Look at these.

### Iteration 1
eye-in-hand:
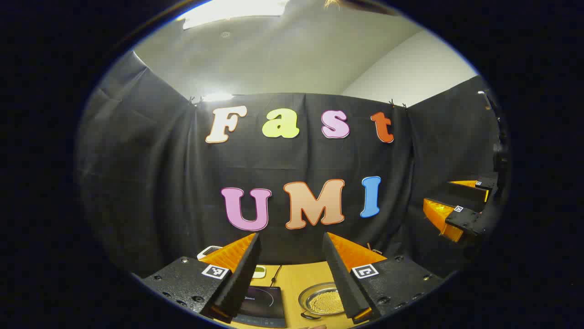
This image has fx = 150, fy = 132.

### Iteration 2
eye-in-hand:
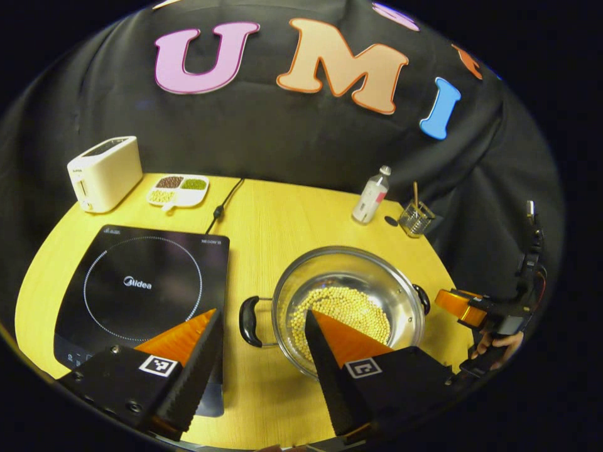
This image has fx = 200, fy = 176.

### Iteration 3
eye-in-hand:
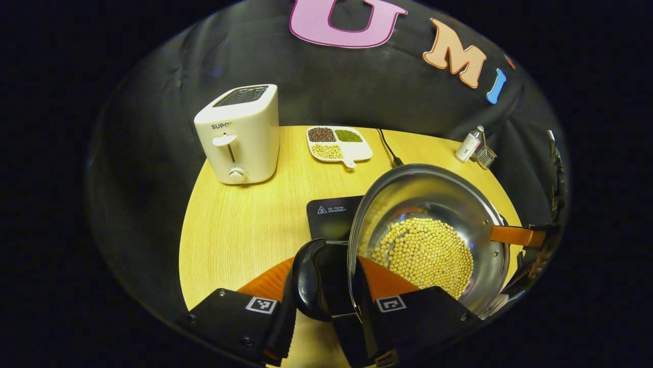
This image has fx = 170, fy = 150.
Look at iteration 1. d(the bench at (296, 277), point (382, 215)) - 26.8in

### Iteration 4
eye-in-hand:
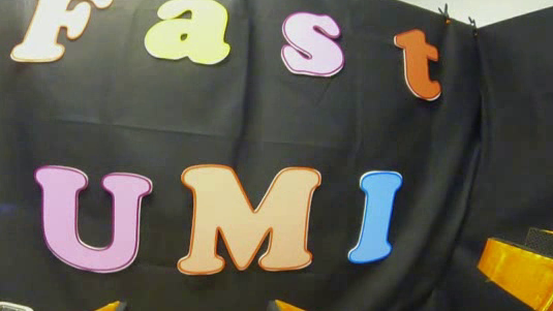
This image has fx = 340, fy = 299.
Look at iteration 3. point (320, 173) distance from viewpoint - 12.6in
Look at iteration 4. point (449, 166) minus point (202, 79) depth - 7.3in
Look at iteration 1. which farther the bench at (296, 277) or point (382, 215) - point (382, 215)
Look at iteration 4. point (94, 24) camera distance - 27.6in
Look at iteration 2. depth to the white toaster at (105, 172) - 10.5in
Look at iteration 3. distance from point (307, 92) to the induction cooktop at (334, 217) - 14.7in
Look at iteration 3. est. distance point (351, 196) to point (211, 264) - 9.7in
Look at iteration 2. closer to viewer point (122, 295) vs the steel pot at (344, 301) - point (122, 295)
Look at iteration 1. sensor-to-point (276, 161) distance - 30.9in
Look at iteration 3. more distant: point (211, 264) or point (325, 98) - point (325, 98)
